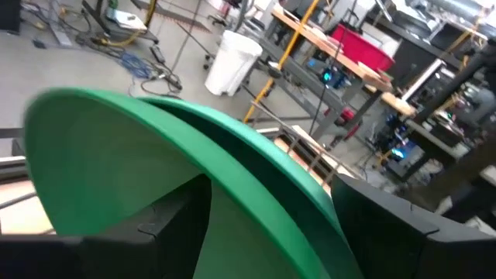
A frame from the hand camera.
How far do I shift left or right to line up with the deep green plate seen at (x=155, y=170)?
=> 6.4 centimetres left
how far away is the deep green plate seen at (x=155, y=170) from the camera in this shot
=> 14.2 centimetres
